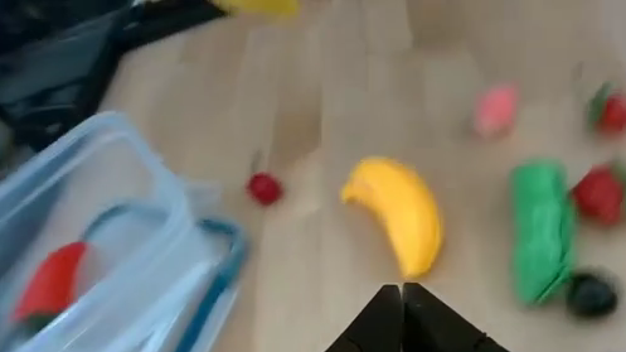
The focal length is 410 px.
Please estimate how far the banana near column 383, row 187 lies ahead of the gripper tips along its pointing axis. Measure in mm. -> That'd be 156 mm.
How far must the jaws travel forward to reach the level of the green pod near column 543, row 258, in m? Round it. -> 0.10 m.
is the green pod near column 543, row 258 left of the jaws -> No.
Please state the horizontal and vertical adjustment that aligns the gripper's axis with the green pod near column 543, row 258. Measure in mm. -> It's 83 mm to the right and 30 mm down in the gripper's frame.
